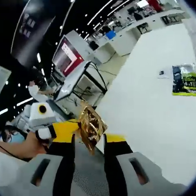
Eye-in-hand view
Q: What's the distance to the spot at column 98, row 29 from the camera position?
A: 168.8 inches.
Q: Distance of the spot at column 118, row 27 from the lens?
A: 147.5 inches.
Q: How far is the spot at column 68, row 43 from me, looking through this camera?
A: 17.9 inches.
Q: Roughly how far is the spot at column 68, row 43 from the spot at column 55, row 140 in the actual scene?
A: 22.4 inches.
